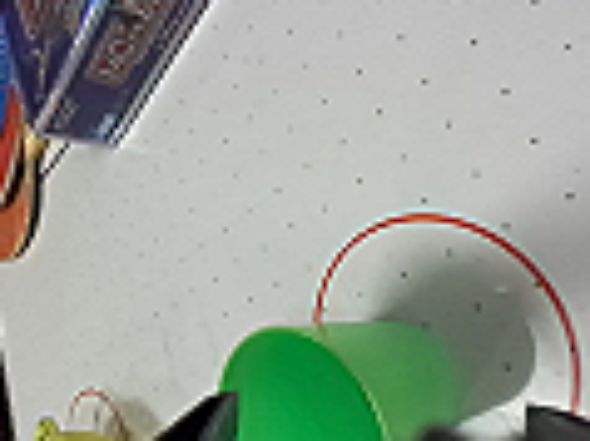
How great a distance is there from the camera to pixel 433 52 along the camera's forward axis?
20.0 cm

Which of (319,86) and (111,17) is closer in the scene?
(319,86)

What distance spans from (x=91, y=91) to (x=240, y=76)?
0.122 meters

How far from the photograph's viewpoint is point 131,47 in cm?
31.3

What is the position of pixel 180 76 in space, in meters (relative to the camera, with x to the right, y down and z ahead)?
(-0.083, -0.105, 0.329)

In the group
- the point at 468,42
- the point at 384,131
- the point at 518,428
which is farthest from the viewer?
the point at 384,131

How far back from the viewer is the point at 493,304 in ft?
0.600

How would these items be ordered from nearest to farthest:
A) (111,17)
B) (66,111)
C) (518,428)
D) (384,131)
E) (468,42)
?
(518,428)
(468,42)
(384,131)
(111,17)
(66,111)

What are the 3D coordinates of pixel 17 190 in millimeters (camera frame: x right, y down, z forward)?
(-309, -33, 511)

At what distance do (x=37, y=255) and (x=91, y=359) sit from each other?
0.161 metres

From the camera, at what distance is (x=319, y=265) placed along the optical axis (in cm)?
24.3

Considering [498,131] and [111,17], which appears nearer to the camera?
[498,131]

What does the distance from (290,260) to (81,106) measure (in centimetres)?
20.6

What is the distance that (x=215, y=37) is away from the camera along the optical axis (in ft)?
0.996

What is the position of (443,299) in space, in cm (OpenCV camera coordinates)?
(6.6, 3.5, 19.7)

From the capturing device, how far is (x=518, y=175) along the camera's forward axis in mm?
176

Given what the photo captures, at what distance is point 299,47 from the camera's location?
9.99 inches

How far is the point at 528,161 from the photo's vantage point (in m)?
0.174

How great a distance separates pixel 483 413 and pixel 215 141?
0.729 feet

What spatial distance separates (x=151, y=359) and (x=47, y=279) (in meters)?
0.207

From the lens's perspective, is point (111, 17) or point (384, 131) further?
point (111, 17)

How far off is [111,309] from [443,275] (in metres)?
0.303

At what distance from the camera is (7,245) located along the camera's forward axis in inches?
21.19
